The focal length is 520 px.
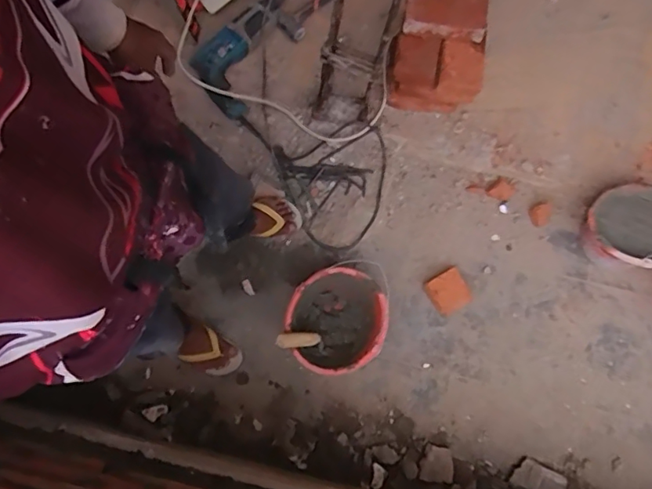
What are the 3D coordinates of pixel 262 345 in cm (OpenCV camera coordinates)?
(-17.2, 27.2, 138.4)

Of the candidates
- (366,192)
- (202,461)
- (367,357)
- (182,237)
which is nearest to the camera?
(182,237)

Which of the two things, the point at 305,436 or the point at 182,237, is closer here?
the point at 182,237

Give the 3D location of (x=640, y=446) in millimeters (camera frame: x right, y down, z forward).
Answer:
(827, 531, 1402)

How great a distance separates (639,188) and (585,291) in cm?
31.2

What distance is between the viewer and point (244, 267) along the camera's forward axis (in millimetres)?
1433

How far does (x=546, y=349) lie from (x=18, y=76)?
1.473 m

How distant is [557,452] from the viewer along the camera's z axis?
1373mm

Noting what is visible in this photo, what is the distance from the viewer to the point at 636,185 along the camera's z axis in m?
1.454

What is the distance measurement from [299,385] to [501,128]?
93.4 cm

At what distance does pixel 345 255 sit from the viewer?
4.758ft

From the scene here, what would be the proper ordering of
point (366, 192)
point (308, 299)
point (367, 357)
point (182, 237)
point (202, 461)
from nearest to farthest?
1. point (182, 237)
2. point (202, 461)
3. point (367, 357)
4. point (308, 299)
5. point (366, 192)

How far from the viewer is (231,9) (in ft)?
4.845

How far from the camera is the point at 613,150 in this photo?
161.1cm

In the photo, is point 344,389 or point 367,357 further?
point 344,389

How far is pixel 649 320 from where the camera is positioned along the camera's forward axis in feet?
4.972

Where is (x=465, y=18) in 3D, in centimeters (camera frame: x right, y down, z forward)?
(34.8, -56.4, 131.1)

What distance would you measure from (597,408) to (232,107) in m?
1.294

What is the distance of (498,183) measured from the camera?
1.541 meters

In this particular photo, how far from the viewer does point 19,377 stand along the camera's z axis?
0.400 metres

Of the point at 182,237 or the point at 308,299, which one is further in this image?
the point at 308,299

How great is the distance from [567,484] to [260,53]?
4.665ft

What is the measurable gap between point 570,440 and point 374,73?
1.069m
